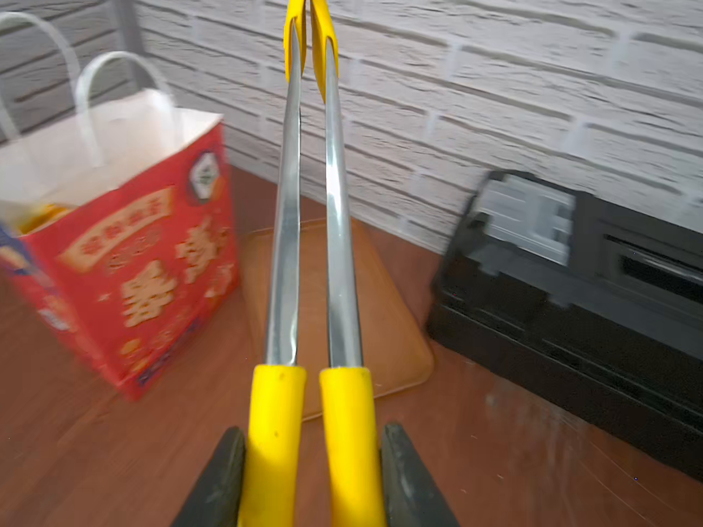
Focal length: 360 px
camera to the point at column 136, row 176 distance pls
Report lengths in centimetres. 29.9 centimeters
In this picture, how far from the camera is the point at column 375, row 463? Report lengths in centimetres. 7.6 centimeters
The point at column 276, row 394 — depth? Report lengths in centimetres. 7.7 centimeters
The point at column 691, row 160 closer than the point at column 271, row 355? no
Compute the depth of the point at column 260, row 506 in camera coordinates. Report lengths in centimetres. 6.8 centimeters
